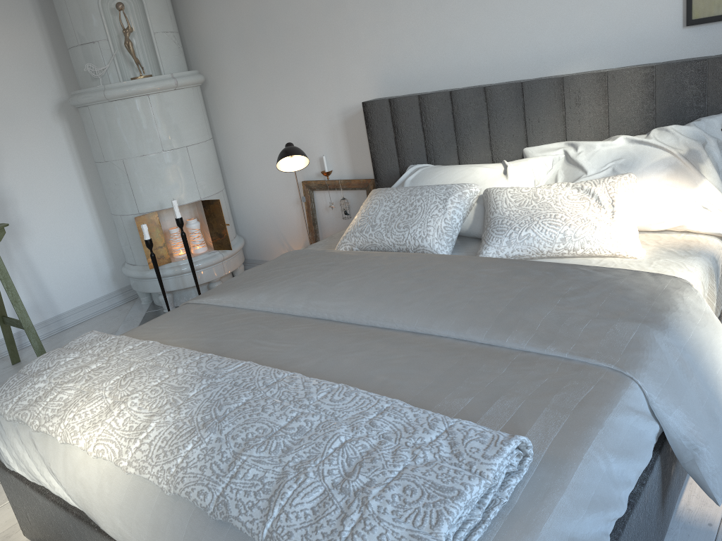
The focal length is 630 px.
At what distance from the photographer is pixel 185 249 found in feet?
11.3

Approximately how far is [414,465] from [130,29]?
10.2 ft

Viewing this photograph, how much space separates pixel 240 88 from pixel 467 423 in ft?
10.3

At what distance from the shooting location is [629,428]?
1241 mm

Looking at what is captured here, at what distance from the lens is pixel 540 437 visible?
1.16m

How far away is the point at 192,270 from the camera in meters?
3.48

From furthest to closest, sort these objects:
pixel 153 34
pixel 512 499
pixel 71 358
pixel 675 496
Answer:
pixel 153 34 > pixel 71 358 > pixel 675 496 > pixel 512 499

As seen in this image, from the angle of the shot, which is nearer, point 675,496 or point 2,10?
point 675,496

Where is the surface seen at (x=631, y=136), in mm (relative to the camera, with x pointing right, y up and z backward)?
(967, 521, -2235)

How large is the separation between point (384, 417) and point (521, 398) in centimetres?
30

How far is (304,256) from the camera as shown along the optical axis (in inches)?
94.7

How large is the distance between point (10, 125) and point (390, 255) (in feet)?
8.78

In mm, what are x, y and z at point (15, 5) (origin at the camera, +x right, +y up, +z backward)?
(-1955, 1566, -3534)

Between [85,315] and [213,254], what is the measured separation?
95 centimetres

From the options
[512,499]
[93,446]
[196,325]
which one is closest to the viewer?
[512,499]

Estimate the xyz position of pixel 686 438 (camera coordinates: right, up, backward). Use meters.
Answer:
(0.69, -0.33, -1.33)

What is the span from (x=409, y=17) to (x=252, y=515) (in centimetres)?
251

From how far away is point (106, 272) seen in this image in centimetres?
409

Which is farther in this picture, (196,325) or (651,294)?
(196,325)

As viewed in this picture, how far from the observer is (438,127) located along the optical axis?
9.34 feet

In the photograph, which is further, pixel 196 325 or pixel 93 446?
pixel 196 325

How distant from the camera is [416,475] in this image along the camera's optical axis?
3.34ft

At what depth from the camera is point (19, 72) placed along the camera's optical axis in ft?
11.7
